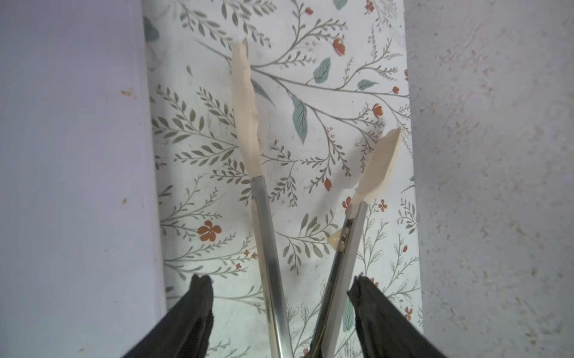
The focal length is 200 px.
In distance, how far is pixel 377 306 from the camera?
7.6cm

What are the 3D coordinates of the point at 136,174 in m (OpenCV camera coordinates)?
(-0.092, 0.000, 0.124)

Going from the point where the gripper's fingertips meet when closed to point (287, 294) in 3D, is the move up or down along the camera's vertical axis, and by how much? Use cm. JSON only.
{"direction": "down", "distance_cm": 4.1}

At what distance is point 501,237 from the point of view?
22.2 cm

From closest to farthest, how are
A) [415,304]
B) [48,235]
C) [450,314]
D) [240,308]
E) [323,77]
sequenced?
[48,235]
[240,308]
[323,77]
[415,304]
[450,314]

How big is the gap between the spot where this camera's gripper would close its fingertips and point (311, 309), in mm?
99

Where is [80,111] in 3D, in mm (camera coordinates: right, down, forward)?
(-118, -34, 115)

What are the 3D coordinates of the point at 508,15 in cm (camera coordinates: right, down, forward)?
(24.5, -16.4, 22.0)

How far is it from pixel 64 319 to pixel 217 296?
0.079 meters

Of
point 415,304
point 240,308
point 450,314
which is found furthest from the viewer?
point 450,314

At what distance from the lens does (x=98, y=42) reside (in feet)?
0.396

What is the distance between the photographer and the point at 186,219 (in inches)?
5.40

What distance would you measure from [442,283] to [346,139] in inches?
9.50

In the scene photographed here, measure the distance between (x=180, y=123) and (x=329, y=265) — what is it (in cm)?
16.3

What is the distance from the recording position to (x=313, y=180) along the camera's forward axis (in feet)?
0.594

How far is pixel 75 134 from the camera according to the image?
11.4 centimetres

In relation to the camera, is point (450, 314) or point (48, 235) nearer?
point (48, 235)

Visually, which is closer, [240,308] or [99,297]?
[99,297]

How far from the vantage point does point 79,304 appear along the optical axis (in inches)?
4.34

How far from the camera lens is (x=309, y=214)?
0.580 ft

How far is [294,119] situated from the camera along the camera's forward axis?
177 millimetres

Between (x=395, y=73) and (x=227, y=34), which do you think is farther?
(x=395, y=73)

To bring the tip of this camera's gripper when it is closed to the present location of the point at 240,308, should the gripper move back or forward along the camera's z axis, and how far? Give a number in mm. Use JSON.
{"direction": "forward", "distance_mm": 53}

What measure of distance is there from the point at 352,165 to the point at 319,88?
0.253 feet

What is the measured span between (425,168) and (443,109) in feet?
0.259

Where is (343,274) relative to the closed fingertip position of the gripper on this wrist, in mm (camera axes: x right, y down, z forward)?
(42, 15, 46)

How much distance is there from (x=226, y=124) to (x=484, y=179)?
11.58 inches
